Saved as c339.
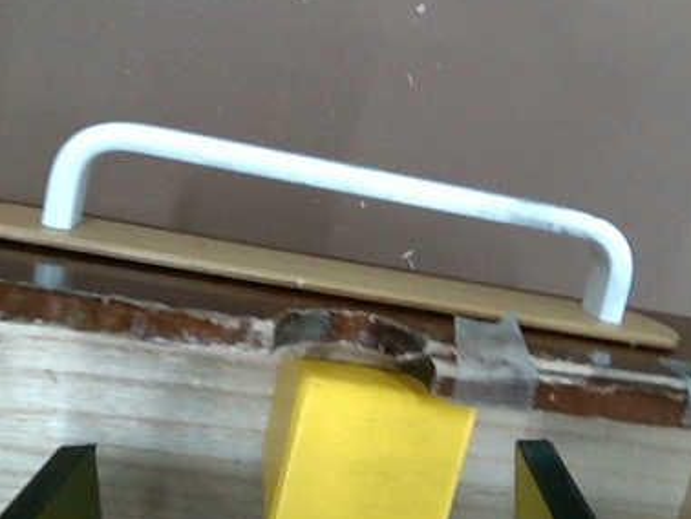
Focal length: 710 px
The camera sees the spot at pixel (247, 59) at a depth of 32 centimeters.
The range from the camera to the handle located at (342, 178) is 19 centimeters.
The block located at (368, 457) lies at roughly 19 centimeters from the camera.
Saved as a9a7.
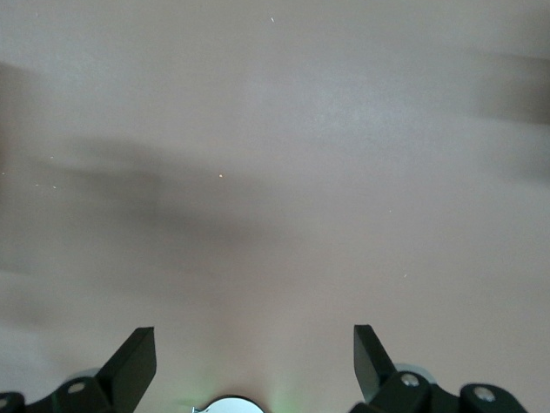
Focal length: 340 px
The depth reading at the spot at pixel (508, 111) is 56 centimeters.
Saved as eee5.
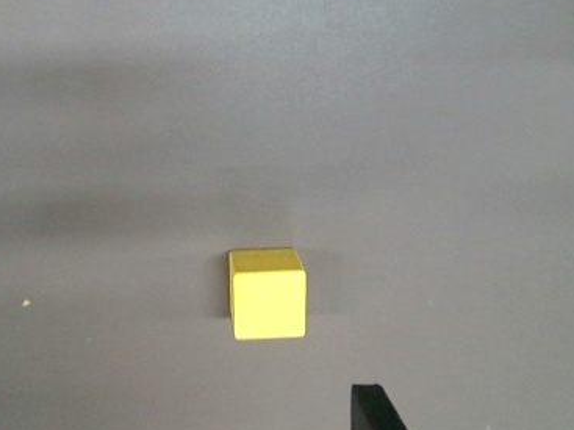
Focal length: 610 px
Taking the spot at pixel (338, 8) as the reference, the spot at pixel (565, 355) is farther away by 11 centimeters.
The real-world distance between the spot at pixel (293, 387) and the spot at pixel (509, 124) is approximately 26 centimeters.
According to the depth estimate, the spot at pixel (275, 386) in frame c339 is 24 centimeters from the camera.
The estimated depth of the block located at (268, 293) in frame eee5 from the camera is 42 centimeters.
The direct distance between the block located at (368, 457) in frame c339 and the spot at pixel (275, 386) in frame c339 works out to 5 centimeters.
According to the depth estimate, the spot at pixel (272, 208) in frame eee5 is 45 centimeters from the camera.
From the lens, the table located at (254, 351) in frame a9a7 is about 68 centimeters away.
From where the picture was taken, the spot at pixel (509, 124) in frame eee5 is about 46 centimeters away.
